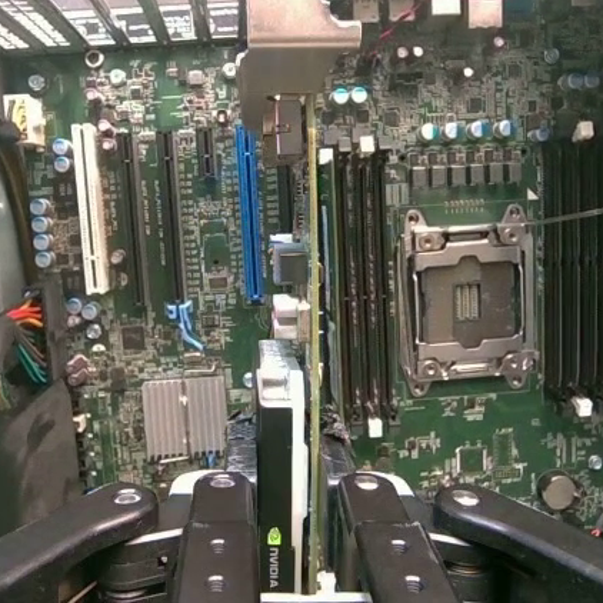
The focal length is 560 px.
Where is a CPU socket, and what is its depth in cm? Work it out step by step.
Position in the image: (466, 277)
Opposite edges: (462, 226), (470, 377)
Size in pixels = √((470 - 462)² + (377 - 226)²) = 151 px
Physical size ≈ 8.3 cm
Distance = focal length · physical size / size in pixels = 560 · 8.3 / 151 = 30.8 cm
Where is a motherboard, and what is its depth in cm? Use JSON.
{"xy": [473, 332], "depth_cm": 30.8}
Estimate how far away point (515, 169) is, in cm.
29.9
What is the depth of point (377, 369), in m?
0.307
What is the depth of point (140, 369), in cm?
30.6
